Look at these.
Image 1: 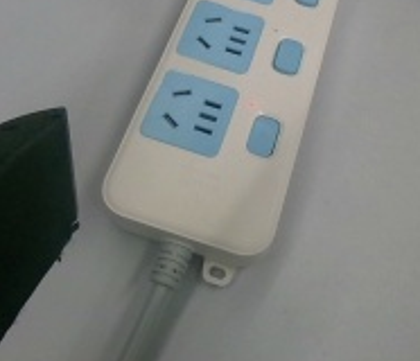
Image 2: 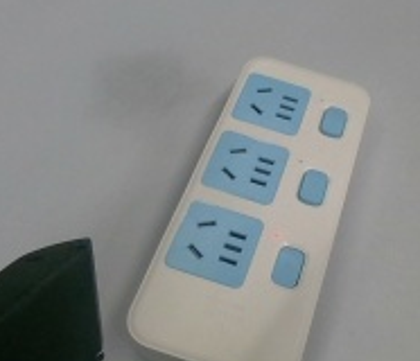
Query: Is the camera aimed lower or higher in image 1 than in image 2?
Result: Lower.
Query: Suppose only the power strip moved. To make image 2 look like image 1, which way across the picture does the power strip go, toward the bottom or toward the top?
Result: Toward the top.
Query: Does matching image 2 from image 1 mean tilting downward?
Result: No.
